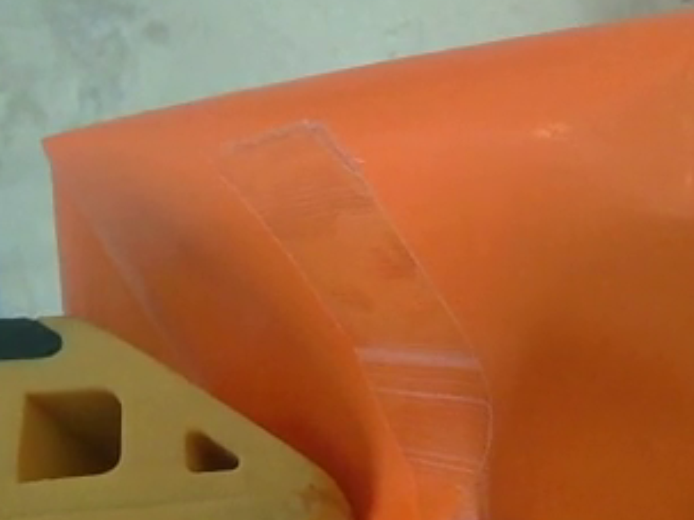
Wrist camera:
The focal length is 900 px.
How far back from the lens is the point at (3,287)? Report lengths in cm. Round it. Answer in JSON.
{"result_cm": 65}
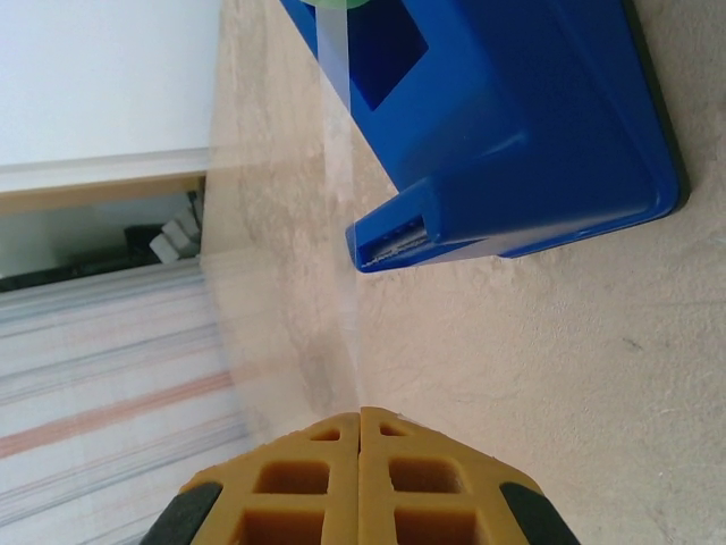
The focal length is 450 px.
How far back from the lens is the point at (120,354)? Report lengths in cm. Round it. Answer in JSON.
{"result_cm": 87}
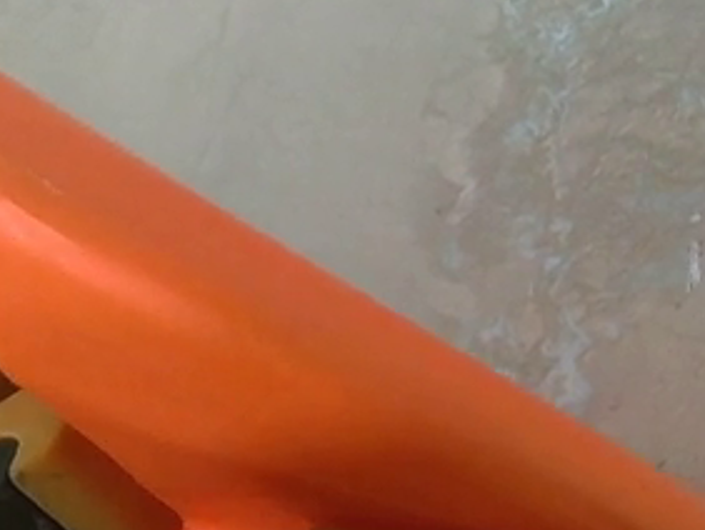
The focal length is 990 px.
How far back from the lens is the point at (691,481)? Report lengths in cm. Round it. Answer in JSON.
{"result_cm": 23}
